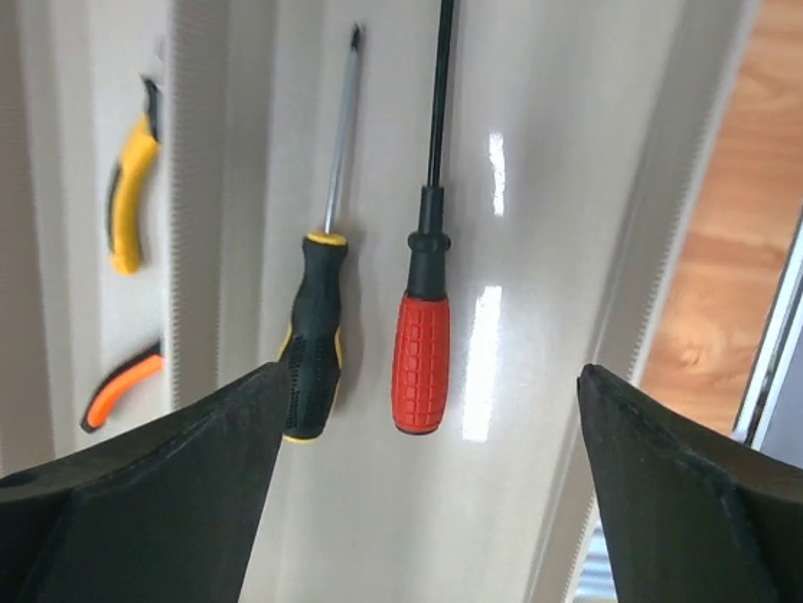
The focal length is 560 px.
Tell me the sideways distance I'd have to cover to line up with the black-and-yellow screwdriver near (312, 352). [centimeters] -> left: 4.9 centimeters
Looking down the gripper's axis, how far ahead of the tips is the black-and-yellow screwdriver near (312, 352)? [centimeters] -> 4.4 centimeters
